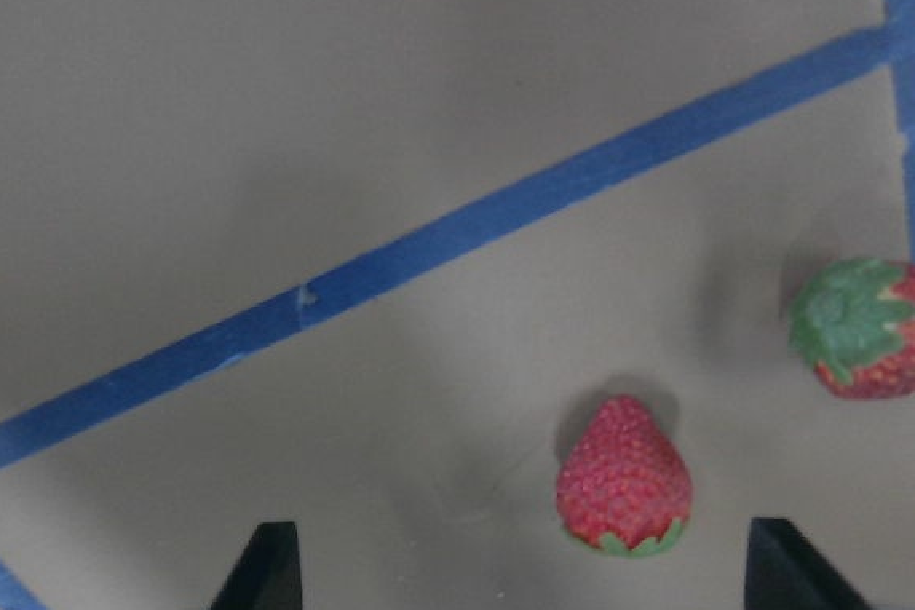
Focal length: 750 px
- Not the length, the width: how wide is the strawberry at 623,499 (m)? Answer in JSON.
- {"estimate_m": 0.030}
